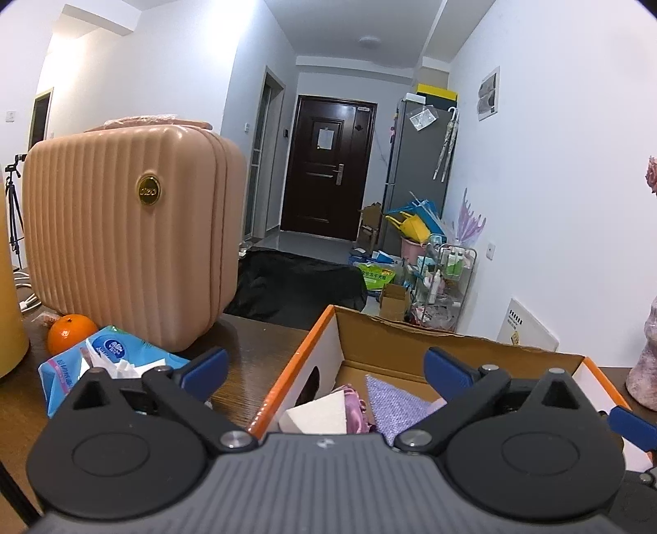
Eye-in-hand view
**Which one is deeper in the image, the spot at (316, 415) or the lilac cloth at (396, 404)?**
the lilac cloth

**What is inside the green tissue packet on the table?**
The packet is blue, with white tissues.

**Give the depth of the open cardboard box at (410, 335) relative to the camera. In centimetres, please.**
around 31.7 centimetres

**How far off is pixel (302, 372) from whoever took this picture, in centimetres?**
around 22.5 centimetres

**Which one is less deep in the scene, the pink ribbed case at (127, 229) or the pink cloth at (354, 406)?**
the pink cloth

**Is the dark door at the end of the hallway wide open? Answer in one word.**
No

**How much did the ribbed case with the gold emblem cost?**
The photo can't show what the case cost.

